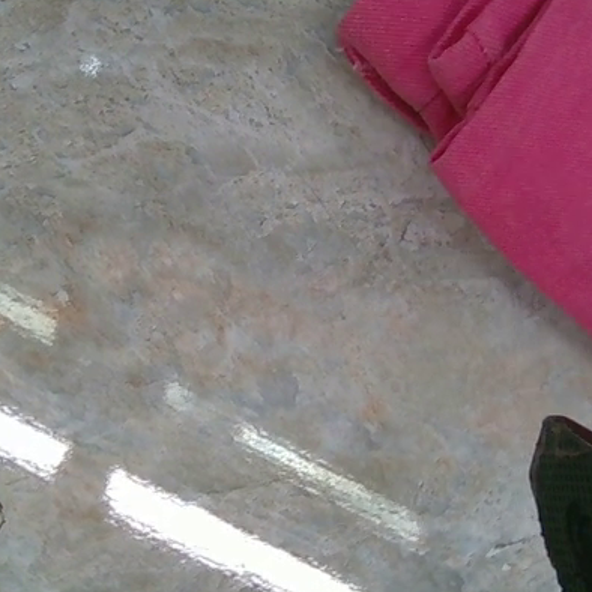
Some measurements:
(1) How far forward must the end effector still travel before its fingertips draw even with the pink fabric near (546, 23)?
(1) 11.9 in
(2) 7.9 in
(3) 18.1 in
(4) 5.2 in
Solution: (4)
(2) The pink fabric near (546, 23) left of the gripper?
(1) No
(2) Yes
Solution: (1)
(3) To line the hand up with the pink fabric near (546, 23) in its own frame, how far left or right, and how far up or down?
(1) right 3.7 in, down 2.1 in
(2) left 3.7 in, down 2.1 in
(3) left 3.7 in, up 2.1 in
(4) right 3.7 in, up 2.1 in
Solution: (4)
